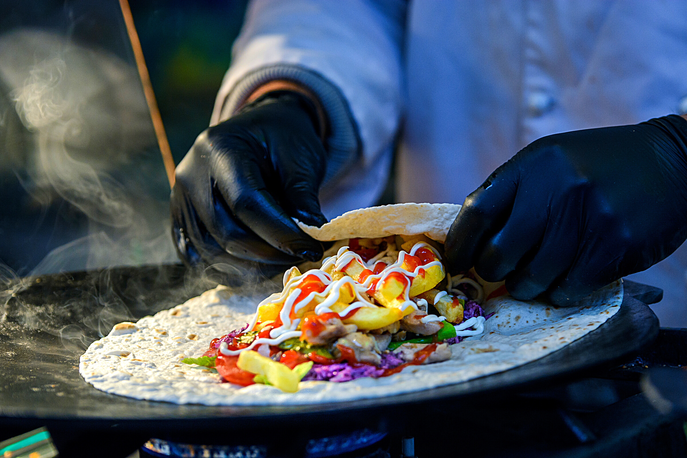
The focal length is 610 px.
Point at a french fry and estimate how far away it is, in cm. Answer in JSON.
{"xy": [370, 317], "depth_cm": 31.1}
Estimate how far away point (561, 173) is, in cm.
31.7
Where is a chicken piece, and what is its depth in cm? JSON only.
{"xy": [416, 347], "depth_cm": 31.9}
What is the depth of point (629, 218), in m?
0.312
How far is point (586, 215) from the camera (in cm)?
31.8
